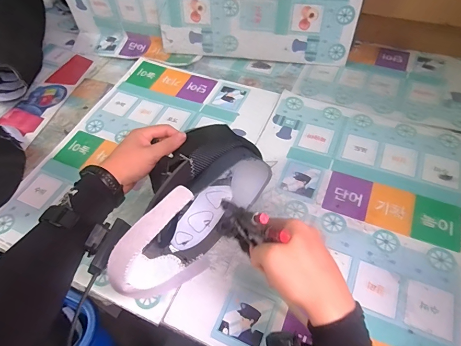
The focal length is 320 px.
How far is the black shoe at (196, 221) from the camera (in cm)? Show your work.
Opposite edges: (240, 135), (123, 294)
Physical size parallel to the image plane ≈ 28.9 cm
Apparent size = √((240 - 123)² + (294 - 135)²) = 197 px
Depth = focal length · physical size / apparent size = 320 · 28.9 / 197 = 46.9 cm
